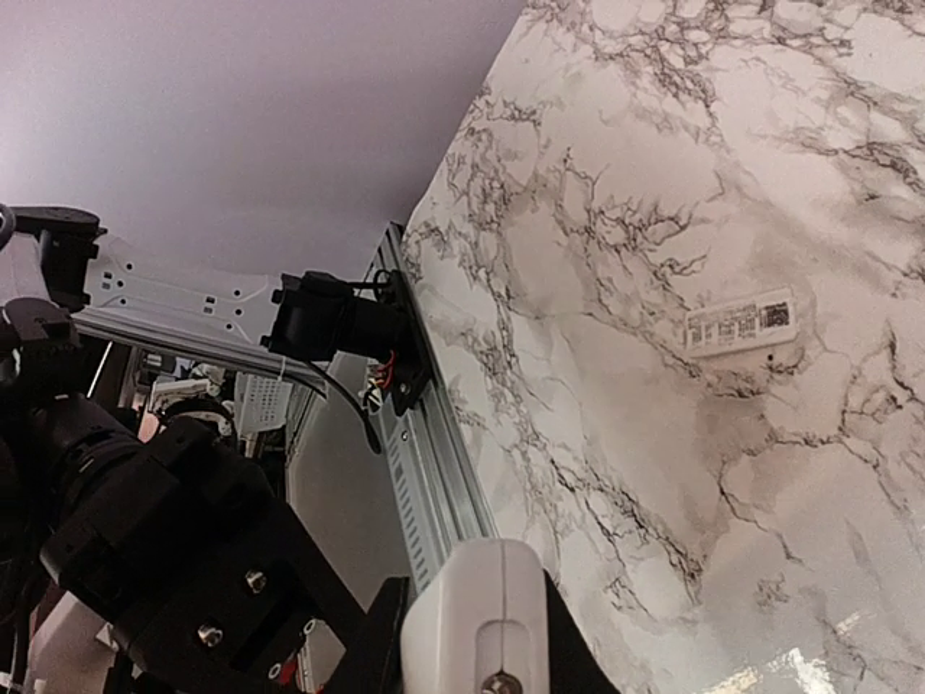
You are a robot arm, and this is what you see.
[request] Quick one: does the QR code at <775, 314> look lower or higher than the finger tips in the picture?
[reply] higher
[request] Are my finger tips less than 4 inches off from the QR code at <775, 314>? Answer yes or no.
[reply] no
